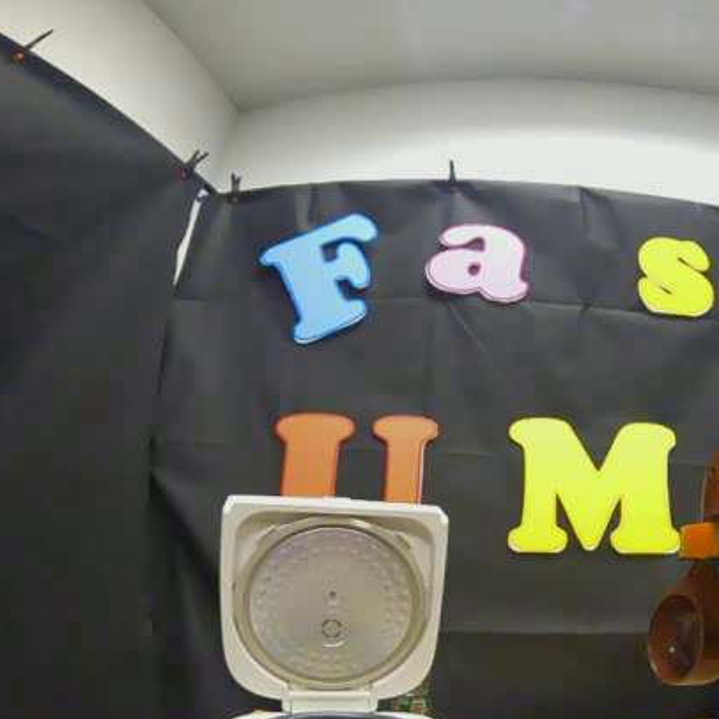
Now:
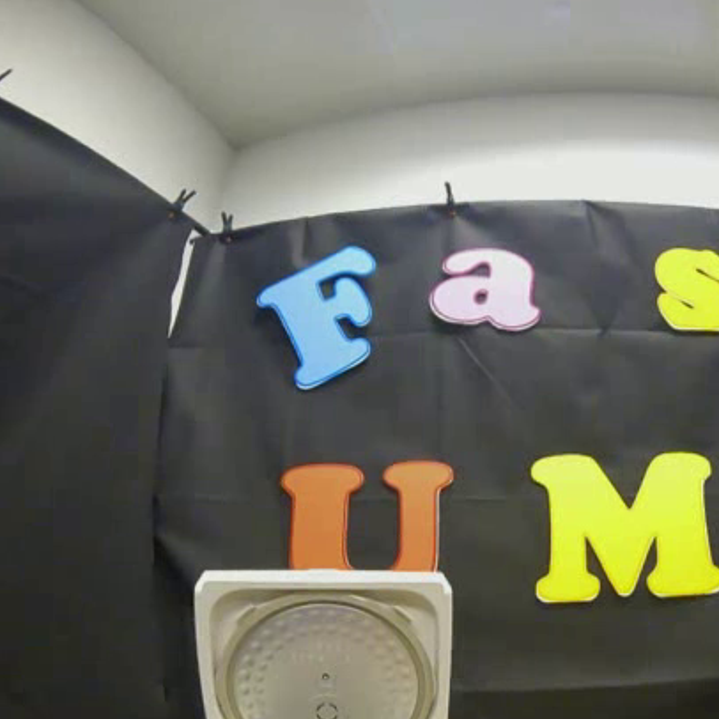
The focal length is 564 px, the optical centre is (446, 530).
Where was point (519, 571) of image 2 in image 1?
[494, 521]
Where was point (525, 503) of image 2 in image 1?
[502, 460]
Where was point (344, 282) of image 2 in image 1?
[346, 246]
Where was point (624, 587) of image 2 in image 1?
[589, 541]
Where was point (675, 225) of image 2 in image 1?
[662, 216]
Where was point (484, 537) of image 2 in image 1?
[463, 489]
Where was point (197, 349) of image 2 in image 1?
[199, 301]
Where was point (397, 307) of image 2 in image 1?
[394, 273]
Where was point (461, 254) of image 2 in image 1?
[458, 228]
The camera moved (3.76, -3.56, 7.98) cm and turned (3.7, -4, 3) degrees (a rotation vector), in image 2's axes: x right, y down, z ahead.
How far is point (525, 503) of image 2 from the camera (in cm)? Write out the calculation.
Same point in image 1: (502, 460)
Lens distortion: too large to triangulate
Depth: about 105.4 cm
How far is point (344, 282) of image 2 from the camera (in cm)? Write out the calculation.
Same point in image 1: (346, 246)
Lens distortion: too large to triangulate
Depth: about 113.2 cm
